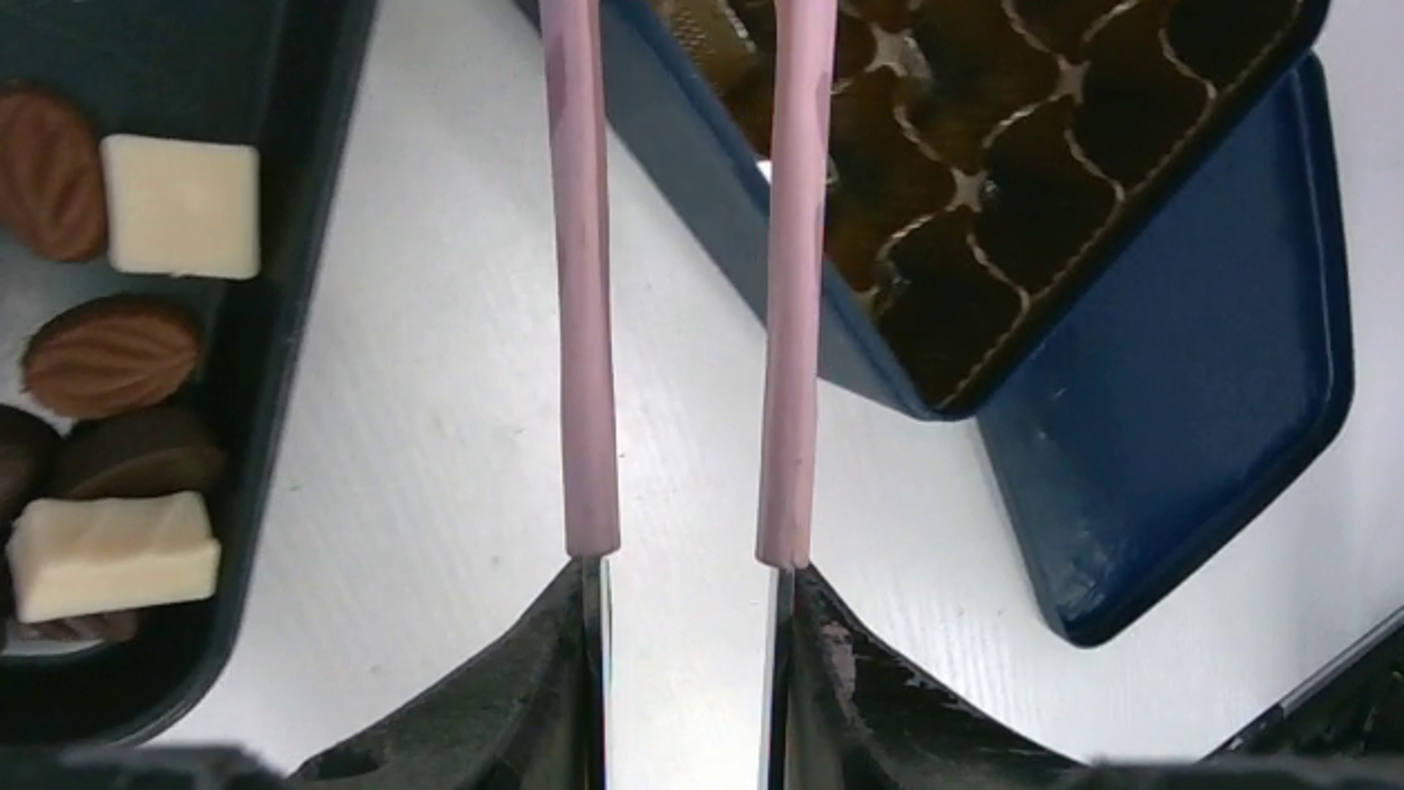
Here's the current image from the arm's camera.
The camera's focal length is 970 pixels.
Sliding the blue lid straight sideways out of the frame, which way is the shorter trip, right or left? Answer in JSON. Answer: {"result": "right"}
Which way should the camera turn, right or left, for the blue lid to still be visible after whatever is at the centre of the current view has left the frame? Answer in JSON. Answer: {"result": "right"}
